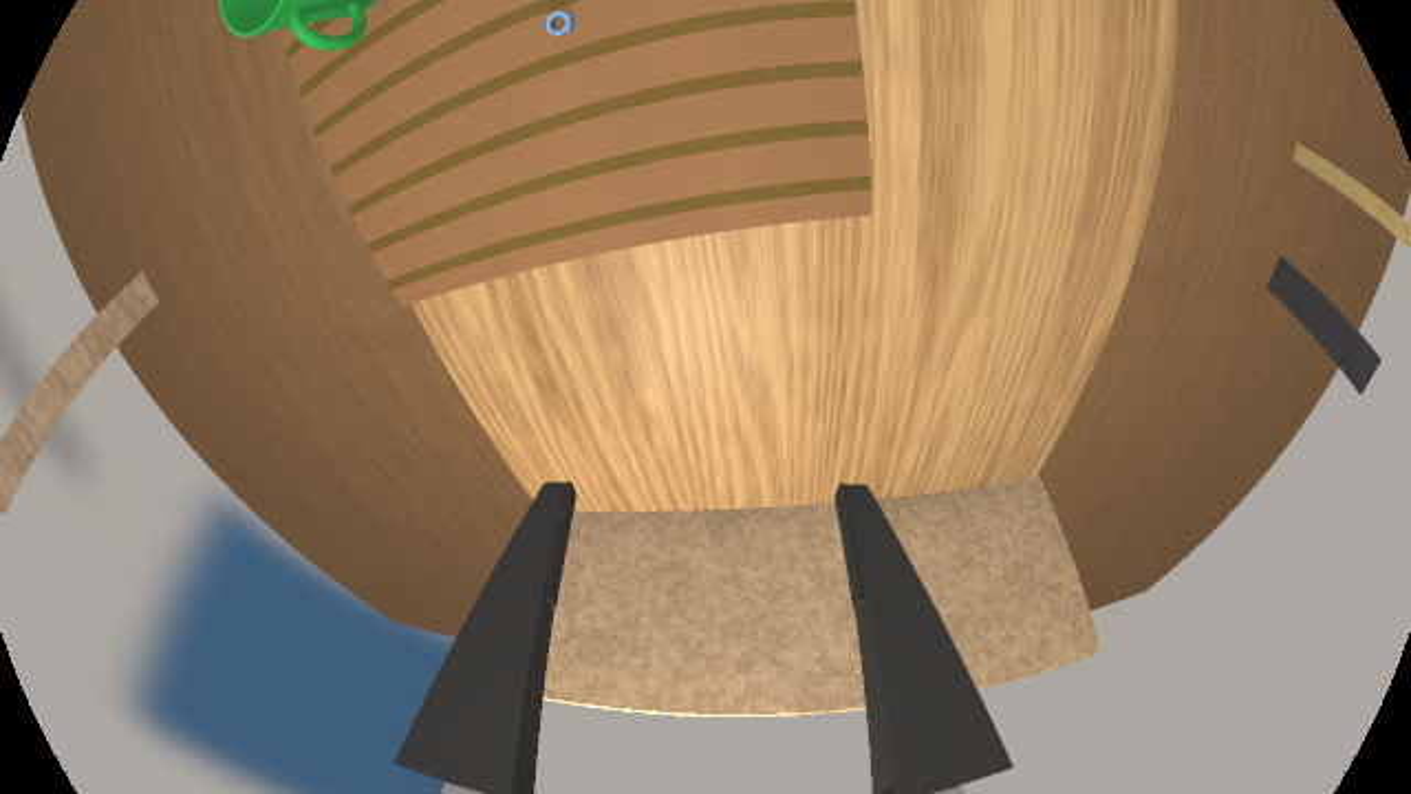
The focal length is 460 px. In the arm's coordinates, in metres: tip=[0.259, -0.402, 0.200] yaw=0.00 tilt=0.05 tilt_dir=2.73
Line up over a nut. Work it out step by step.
Nut: at (552, 23)
Going straight down, the gripper lands at: (722, 187)
Gap right in the picture ≈ -0.110 m
Gap up in the picture ≈ 0.126 m
Picture right, in the arm's axes = (cos(yaw), sin(yaw)) = (cos(0.00), sin(0.00)) = (1.000, 0.000)
Picture up, in the arm's axes = (-sin(yaw), cos(yaw)) = (0.000, 1.000)
Move = gap right · picture right + gap up · picture up = -0.110 · (1.000, 0.000) + 0.126 · (0.000, 1.000) = (-0.110, 0.126) m
New position = tip + move = (0.259, -0.402) + (-0.110, 0.126) = (0.149, -0.276) m
Distance to move = √((-0.110)² + 0.126²) = 0.167 m
Lined up before moving (within 0.02 m)? 0.167 ≥ 0.02, so no
